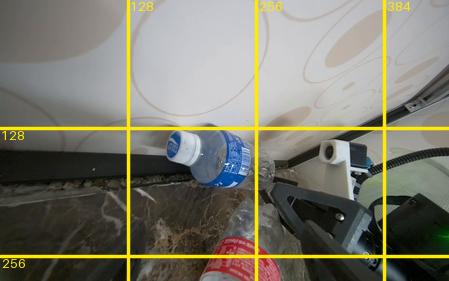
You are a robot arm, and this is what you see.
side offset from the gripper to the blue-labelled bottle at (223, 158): right by 3 mm
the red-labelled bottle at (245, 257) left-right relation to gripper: right
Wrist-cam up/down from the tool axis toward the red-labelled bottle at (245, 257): down
